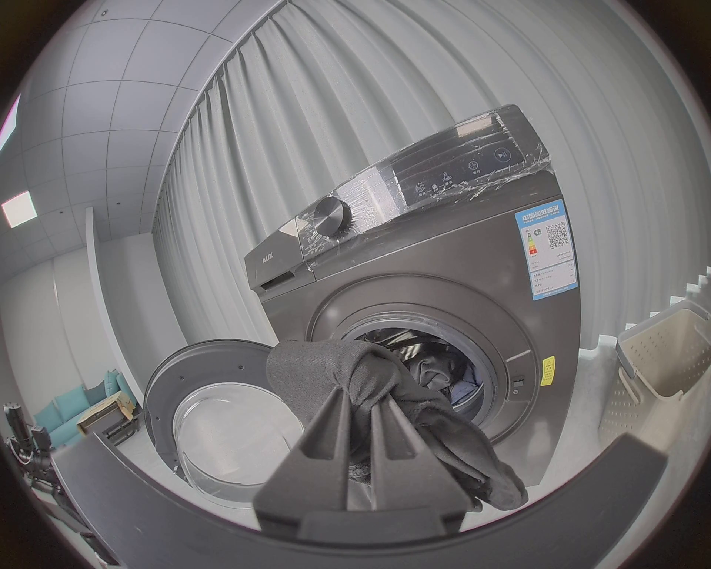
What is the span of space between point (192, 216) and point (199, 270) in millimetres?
563

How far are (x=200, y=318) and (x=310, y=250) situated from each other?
8.256 ft

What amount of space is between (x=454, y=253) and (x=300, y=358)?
0.213 meters

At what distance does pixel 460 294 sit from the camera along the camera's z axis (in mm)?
239

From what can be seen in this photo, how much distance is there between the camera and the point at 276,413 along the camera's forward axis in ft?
1.133

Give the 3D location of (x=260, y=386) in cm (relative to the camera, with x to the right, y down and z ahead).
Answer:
(-19.8, 21.4, 34.6)

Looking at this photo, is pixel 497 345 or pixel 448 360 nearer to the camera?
pixel 497 345

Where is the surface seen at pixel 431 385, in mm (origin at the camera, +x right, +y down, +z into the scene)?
(191, 260, 438)

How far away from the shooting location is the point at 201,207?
137.8 centimetres

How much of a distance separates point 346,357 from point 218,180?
5.659 feet

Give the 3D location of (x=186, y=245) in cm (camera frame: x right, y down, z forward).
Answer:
(-191.7, -43.7, 171.5)

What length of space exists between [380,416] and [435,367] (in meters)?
0.435

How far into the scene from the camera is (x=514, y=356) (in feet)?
0.727

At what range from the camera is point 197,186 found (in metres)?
1.350

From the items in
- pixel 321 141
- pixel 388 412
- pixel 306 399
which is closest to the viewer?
pixel 388 412

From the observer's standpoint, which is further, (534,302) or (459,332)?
(459,332)

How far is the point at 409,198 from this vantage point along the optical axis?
22.3cm

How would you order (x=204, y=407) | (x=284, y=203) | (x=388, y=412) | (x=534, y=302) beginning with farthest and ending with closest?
(x=284, y=203)
(x=204, y=407)
(x=534, y=302)
(x=388, y=412)

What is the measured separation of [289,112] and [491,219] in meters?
1.201

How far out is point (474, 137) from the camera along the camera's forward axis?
0.170 metres

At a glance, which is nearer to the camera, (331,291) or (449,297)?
(449,297)

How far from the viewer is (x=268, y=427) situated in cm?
33.0

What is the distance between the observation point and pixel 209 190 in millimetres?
1265
